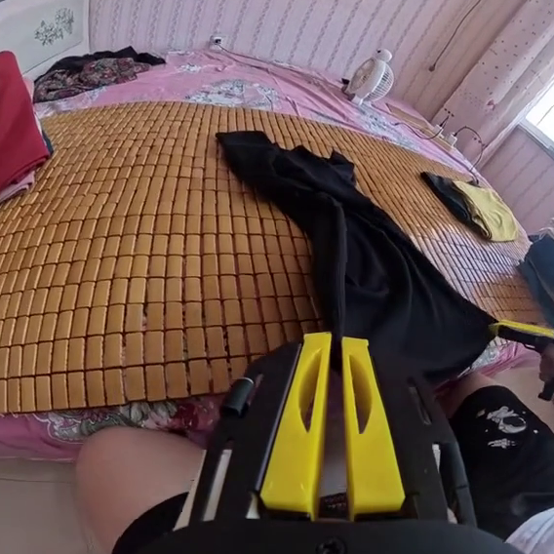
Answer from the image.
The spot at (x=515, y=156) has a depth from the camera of 1640mm.
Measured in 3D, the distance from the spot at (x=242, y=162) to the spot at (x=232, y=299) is 373mm.
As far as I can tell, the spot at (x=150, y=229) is 493mm from the camera.
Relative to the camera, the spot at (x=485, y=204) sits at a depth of 934mm.
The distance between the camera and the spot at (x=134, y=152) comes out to 652mm.
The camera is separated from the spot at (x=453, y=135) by 1465mm.
